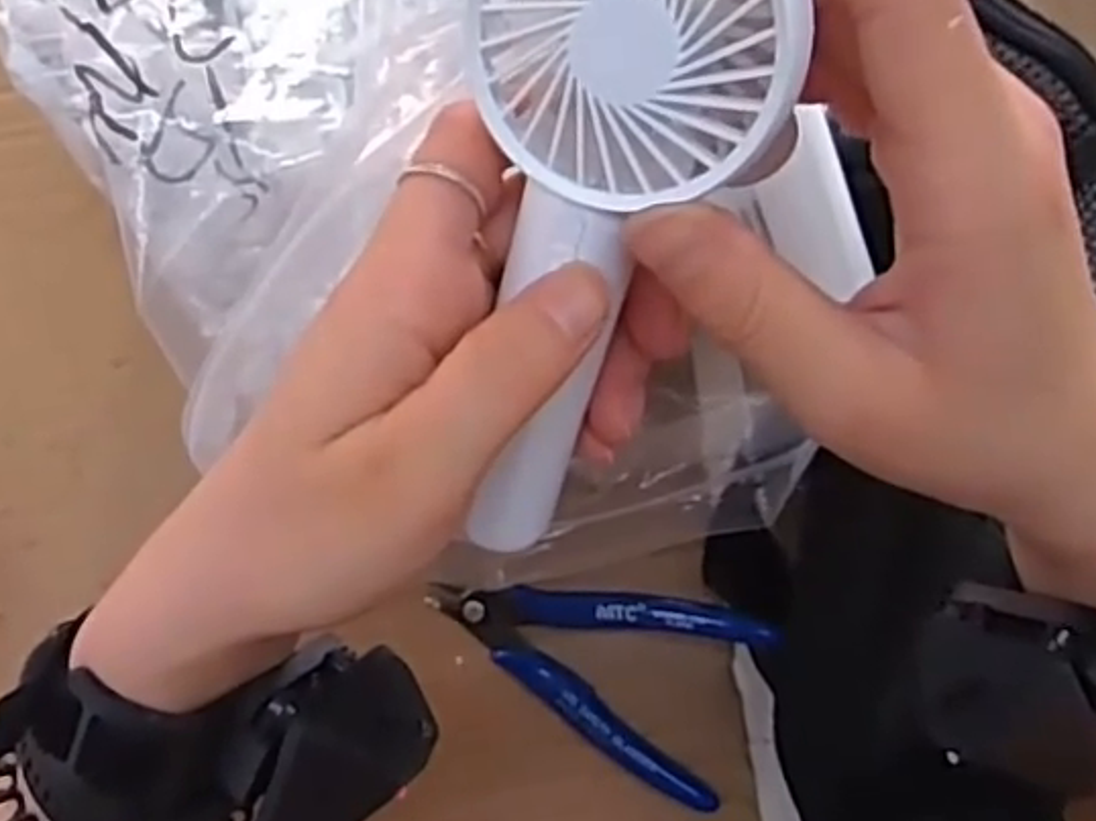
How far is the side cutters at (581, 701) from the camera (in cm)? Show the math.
Edges: (429, 596), (717, 810)
True size ≈ 12.4 cm
Size in the image = √((717 - 429)² + (810 - 596)²) = 359 px
Focal length ≈ 1170 px
Distance from the camera = focal length · true size / size in the image = 1170 · 12.4 / 359 = 40.4 cm
